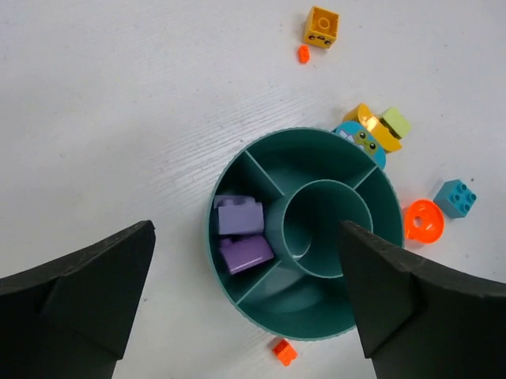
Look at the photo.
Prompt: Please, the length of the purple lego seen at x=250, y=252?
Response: ~1.2 inches

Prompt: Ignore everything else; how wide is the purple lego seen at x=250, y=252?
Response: ~0.8 inches

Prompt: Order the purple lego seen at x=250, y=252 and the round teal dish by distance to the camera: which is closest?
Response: The purple lego

